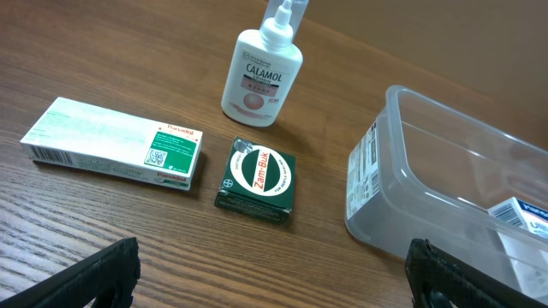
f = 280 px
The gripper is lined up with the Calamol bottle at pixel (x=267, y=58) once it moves 6mm to the left and 41mm up.
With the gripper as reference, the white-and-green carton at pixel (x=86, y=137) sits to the left.
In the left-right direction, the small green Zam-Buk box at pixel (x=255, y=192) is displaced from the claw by 15mm to the left.
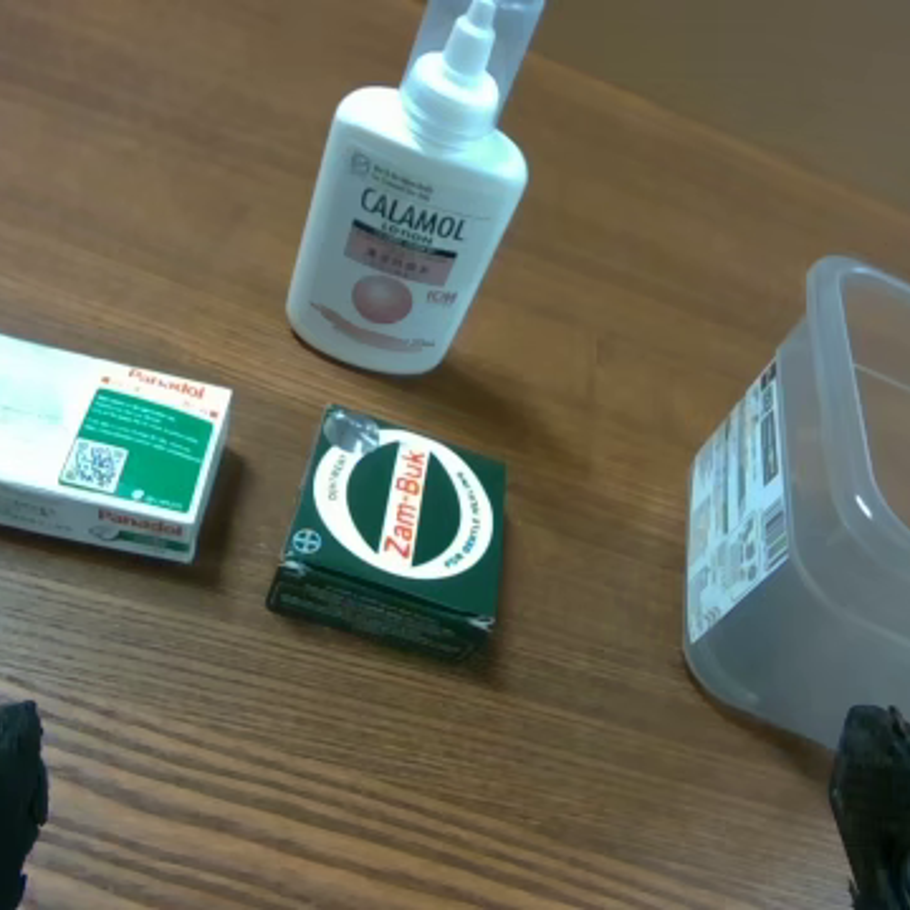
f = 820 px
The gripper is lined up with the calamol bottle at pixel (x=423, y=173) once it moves 6mm to the left and 41mm up.
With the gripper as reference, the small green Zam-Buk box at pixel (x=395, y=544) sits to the left.
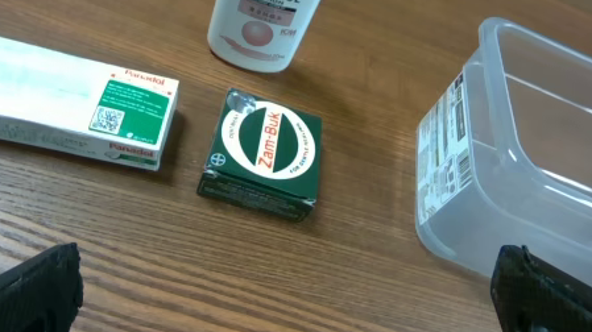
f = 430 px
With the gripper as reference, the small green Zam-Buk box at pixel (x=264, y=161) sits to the left.
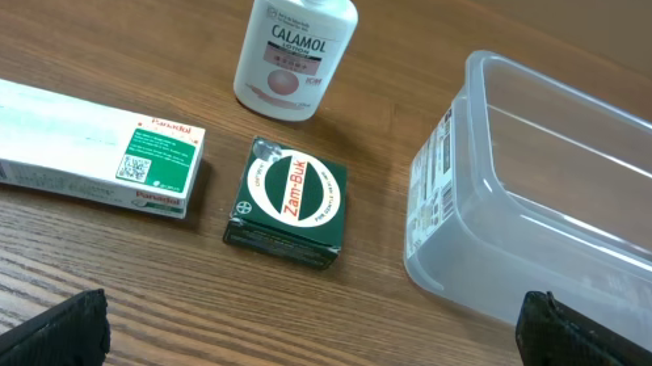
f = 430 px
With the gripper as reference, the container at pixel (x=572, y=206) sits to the right.
